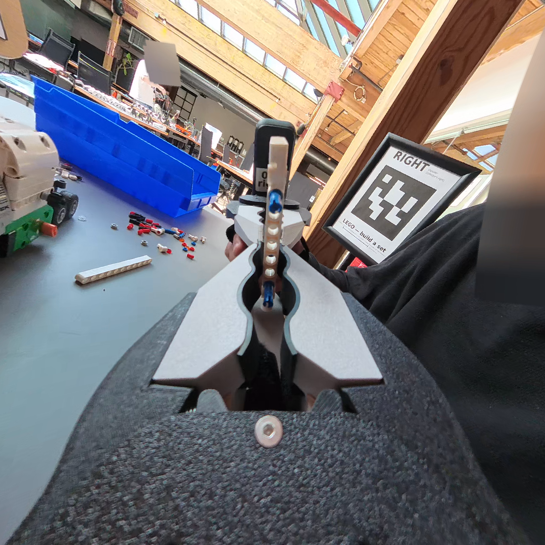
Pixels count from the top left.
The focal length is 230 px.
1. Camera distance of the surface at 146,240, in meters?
around 0.323 m
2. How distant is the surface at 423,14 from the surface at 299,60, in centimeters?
around 231.2 cm
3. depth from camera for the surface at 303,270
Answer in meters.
around 0.110 m
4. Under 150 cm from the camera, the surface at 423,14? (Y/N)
N
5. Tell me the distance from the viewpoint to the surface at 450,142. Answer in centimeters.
around 302.6 cm
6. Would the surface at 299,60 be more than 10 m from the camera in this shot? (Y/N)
N
